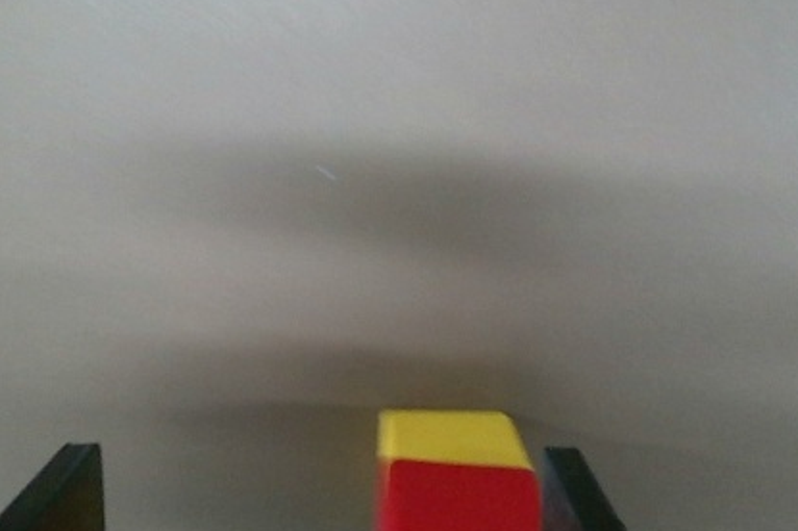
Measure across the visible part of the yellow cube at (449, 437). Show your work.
True size: about 5.2 cm
Opposite edges: (377, 435), (519, 440)
Size in the image = sqrt((519 - 377)^2 + (440 - 435)^2) = 142 px
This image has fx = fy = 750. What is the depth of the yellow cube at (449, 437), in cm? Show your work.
Depth = focal length * true size / size in the image = 750 * 5.2 / 142 = 27.5 cm
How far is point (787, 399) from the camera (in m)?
0.290
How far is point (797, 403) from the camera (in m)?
0.290
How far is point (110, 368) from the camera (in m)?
0.281
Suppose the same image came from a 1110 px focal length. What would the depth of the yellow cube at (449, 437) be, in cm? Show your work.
Depth = focal length * true size / size in the image = 1110 * 5.2 / 142 = 40.6 cm
